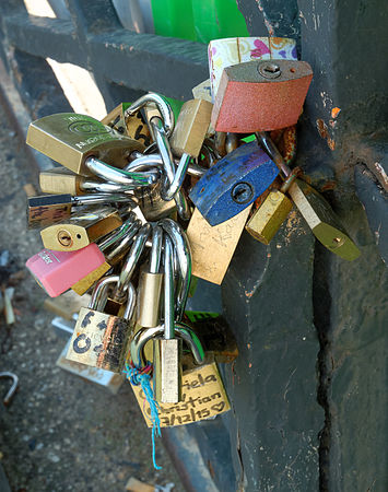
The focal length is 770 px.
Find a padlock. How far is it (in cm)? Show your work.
Pixel: (314, 208)
Endpoints: (258, 132), (352, 259)
Span in the image = √((352 - 258)² + (259 - 132)²) = 158 px
Physical span ≈ 6.4 cm
Depth = focal length · physical span / span in the image = 770 · 6.4 / 158 = 31.2 cm
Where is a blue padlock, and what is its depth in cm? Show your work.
Pixel: (234, 183)
Endpoints: (200, 211), (267, 155)
Span in the image = √((267 - 200)² + (211 - 155)²) = 87 px
Physical span ≈ 3.5 cm
Depth = focal length · physical span / span in the image = 770 · 3.5 / 87 = 31.0 cm
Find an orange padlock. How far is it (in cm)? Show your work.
Pixel: (260, 95)
Endpoints: (212, 115), (312, 74)
Span in the image = √((312 - 212)² + (115 - 74)²) = 108 px
Physical span ≈ 4.1 cm
Depth = focal length · physical span / span in the image = 770 · 4.1 / 108 = 29.2 cm
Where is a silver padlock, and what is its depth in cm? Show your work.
Pixel: (151, 284)
Endpoints: (147, 327), (157, 225)
Span in the image = √((157 - 147)² + (327 - 225)²) = 102 px
Physical span ≈ 4.5 cm
Depth = focal length · physical span / span in the image = 770 · 4.5 / 102 = 34.0 cm
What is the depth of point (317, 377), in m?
0.411
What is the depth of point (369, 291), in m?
0.384
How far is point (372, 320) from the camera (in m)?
0.397
